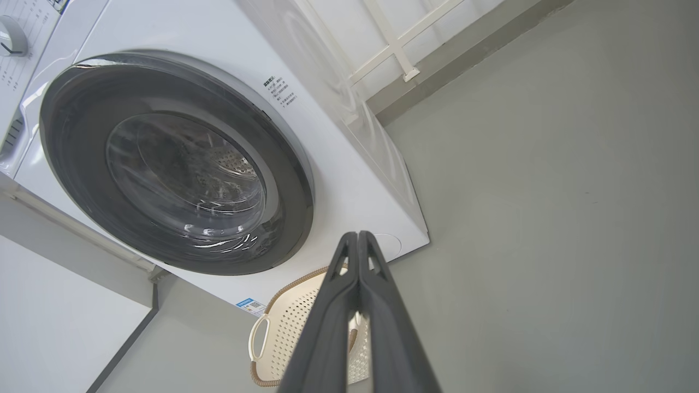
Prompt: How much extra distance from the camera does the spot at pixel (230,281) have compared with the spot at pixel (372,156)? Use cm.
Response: Approximately 15.8 cm.

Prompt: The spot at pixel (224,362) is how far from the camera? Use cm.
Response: I'd say 81.2 cm.

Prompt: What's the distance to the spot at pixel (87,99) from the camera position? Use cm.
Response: Roughly 34.7 cm.

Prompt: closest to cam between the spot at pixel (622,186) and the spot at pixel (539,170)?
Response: The closer one is the spot at pixel (622,186).

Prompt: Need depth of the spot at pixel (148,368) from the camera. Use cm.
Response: 112.2 cm from the camera.

